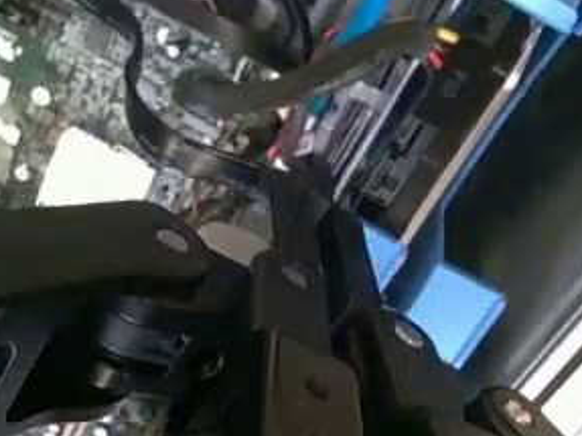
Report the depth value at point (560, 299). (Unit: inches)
9

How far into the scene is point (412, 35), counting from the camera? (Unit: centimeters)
18

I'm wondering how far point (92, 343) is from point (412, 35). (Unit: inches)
4

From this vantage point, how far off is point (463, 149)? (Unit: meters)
0.20

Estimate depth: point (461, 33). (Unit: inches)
7

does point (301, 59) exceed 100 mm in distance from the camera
Yes.

